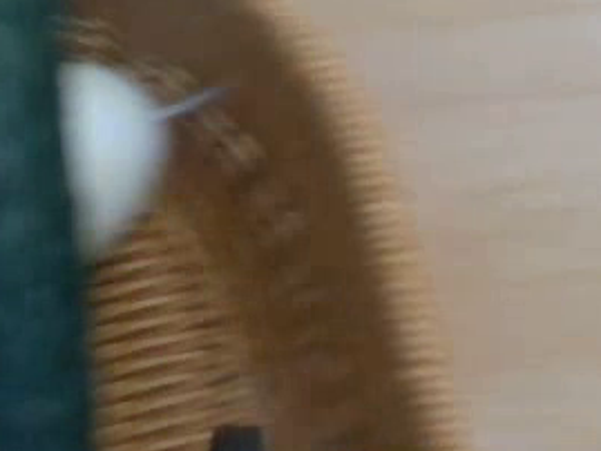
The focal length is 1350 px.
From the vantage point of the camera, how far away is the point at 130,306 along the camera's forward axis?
0.330m

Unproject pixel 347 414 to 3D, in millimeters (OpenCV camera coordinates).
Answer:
(10, 42, 296)

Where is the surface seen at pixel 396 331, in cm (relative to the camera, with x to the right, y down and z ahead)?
(1.9, 2.1, 26.3)

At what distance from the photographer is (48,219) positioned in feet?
0.881

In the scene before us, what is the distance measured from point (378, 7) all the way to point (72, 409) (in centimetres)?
14.7

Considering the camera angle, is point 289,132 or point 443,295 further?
point 443,295

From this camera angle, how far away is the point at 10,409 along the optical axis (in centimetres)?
26.2

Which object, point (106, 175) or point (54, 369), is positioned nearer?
point (54, 369)

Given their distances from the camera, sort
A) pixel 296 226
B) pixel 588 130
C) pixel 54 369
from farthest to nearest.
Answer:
pixel 588 130
pixel 296 226
pixel 54 369

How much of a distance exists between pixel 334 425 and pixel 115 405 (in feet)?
0.184

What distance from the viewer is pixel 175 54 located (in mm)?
312

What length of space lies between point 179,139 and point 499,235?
0.082m

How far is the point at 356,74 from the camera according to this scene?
352 mm

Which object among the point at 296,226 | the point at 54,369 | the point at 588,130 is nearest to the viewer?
the point at 54,369

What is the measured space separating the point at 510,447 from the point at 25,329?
119 mm

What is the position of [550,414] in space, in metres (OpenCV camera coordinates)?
(0.059, 0.044, 0.316)

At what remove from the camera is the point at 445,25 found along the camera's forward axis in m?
0.355

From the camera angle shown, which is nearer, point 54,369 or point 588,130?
point 54,369

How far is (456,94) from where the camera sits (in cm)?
34.7

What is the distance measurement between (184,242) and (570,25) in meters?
0.115

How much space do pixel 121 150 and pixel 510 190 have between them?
9.7 cm

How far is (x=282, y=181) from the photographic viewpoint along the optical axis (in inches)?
11.84

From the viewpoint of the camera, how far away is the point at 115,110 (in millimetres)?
310
